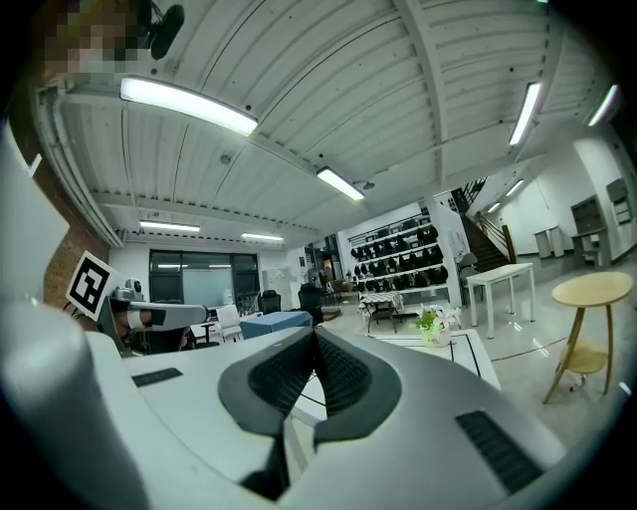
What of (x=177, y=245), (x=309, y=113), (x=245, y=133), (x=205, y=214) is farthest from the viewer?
(x=177, y=245)

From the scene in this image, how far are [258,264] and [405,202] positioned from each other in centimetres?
495.5

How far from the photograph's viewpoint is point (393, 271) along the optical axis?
320.3 centimetres

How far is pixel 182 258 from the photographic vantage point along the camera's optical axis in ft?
12.126

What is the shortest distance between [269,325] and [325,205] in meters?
2.881

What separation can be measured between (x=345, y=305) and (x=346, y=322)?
96.1cm

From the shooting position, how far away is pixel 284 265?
5.743 meters

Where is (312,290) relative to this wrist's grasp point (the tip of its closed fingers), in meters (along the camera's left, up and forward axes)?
(0.088, -0.714, 2.934)

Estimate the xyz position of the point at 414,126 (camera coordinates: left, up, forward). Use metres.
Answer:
(-1.359, 1.766, 1.492)

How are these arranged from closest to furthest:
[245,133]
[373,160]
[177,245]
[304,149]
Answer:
[245,133] < [304,149] < [373,160] < [177,245]

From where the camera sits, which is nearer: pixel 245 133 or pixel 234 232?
pixel 245 133

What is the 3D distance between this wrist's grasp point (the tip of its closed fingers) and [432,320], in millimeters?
683

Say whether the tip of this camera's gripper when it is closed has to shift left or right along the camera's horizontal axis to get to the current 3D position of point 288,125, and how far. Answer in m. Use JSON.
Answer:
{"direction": "left", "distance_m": 0.325}

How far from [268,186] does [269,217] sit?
4.132 feet

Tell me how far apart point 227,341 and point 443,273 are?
4.888 metres

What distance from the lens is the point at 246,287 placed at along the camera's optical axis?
4.938 m

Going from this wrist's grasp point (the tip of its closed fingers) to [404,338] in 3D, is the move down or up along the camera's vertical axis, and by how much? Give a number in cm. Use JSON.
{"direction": "down", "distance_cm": 38.6}

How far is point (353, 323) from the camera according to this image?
3.460 m

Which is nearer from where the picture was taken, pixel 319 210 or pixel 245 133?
pixel 245 133

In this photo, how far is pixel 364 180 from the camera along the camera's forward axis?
2.672 m

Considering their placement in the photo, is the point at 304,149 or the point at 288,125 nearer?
the point at 288,125

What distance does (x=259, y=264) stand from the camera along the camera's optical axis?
16.779ft

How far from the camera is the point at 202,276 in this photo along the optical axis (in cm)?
404.0

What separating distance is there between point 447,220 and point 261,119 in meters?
5.855

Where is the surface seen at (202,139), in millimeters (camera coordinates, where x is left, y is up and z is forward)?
(1371, 1362, 1288)

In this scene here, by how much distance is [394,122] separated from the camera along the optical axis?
146.5 cm

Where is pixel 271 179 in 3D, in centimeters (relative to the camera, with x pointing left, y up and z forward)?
(76.9, 124.3, 234.5)
